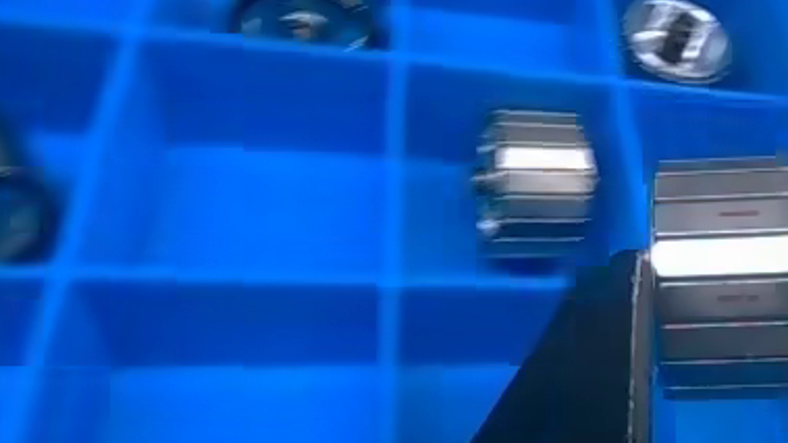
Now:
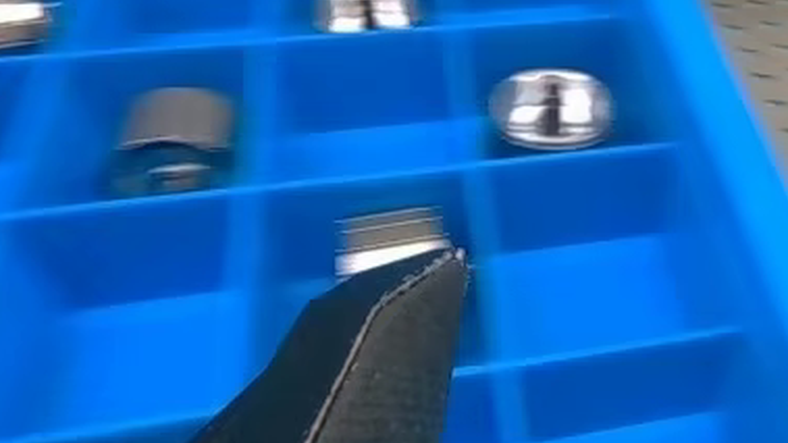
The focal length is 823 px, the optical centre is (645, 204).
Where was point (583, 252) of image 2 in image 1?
hidden
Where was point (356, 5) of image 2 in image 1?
out of view
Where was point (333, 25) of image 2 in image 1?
out of view
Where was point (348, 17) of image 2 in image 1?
out of view
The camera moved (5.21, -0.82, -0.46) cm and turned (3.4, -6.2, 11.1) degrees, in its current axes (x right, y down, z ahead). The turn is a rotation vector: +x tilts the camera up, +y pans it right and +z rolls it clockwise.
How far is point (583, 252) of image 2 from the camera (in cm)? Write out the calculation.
Match in image 1: hidden, so can't triangulate
Depth by eye ~ 22.6 cm
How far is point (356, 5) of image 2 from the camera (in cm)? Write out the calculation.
Match in image 1: out of view, so can't triangulate
Depth by eye ~ 24.2 cm
